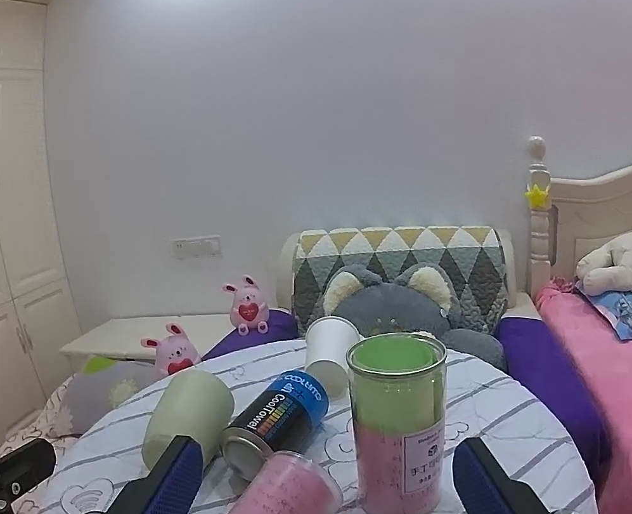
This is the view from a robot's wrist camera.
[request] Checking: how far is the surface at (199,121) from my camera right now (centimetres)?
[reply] 144.3
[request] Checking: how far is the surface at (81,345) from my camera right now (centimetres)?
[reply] 148.1
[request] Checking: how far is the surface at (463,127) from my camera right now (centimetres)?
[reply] 117.0
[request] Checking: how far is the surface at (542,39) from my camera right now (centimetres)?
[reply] 100.7
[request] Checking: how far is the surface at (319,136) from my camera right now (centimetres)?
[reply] 132.2
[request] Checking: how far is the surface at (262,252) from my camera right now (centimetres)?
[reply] 149.2
